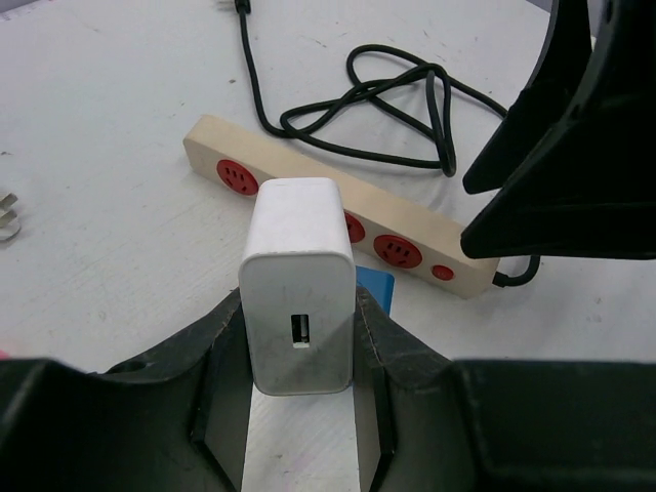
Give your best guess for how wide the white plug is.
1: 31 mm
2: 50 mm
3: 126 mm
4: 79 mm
1: 31 mm

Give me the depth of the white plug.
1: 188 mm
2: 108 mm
2: 108 mm

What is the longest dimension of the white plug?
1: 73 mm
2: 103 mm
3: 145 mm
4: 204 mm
1: 73 mm

